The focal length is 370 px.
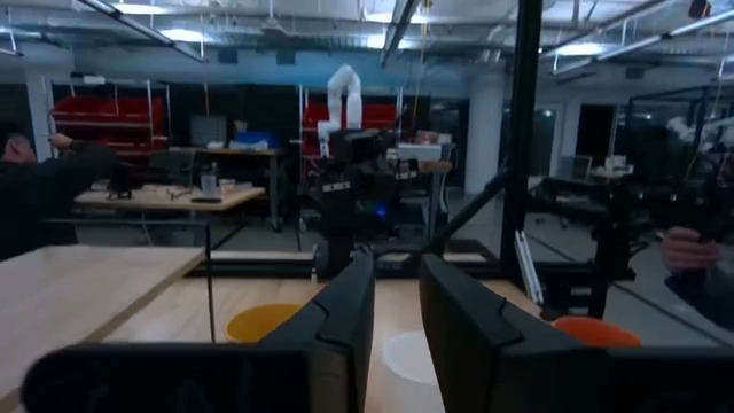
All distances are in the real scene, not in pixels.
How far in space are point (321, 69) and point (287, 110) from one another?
74.2cm

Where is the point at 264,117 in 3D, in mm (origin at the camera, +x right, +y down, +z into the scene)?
(-1228, -1076, 4326)

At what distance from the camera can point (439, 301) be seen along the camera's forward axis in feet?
0.279

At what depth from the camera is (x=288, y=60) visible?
457.9 cm

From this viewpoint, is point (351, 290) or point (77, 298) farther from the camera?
point (77, 298)

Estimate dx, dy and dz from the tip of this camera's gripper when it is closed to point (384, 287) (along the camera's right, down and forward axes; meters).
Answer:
(0.020, 0.134, 0.626)

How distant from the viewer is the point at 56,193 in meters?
1.652

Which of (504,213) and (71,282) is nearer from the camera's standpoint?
(71,282)

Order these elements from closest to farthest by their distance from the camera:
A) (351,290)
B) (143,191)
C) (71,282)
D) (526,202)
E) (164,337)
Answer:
1. (351,290)
2. (71,282)
3. (164,337)
4. (526,202)
5. (143,191)

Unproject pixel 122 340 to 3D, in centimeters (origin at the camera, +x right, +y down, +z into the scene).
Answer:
(-35.3, 18.6, 52.4)

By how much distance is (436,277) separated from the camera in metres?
0.088

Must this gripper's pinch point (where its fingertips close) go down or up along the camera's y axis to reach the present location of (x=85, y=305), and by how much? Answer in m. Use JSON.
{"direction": "down", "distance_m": 0.060}

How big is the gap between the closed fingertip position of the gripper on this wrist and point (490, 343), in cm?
5.0

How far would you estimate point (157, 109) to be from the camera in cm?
421.2

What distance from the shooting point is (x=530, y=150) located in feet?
2.429

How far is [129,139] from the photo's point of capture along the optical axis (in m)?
4.149

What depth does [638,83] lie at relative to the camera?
4.384m

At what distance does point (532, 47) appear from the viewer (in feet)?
2.361

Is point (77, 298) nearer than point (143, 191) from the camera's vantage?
Yes

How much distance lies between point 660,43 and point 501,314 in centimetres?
557.5

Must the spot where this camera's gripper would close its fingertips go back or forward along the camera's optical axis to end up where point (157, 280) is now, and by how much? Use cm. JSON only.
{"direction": "forward", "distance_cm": 25.1}

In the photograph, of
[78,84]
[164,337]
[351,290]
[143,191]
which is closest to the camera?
[351,290]

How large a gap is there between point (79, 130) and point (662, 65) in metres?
6.718

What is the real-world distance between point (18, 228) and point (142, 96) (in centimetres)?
314.7

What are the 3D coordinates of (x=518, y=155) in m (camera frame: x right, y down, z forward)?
(0.299, -0.109, 0.740)

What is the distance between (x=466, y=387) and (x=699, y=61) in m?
5.935

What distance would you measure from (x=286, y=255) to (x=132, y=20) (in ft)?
14.293
